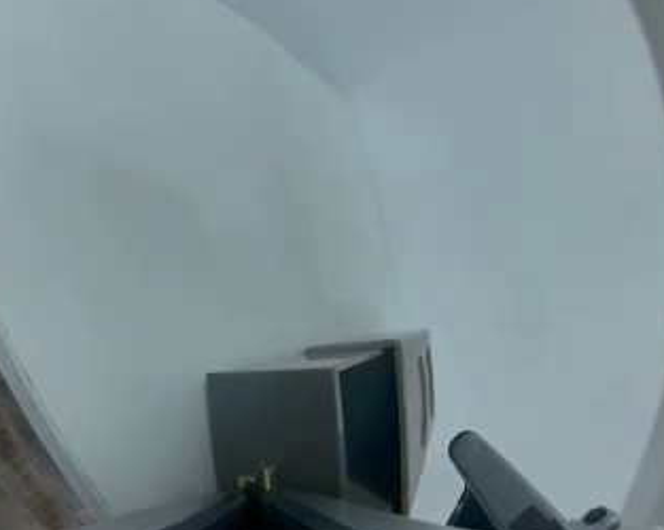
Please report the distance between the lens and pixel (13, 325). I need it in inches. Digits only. 2.4
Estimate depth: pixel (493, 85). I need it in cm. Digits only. 51.3
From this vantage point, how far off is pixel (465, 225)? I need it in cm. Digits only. 57.5
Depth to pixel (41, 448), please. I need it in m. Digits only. 0.472
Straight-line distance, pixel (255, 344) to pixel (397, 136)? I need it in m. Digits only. 0.507
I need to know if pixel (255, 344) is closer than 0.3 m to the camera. Yes
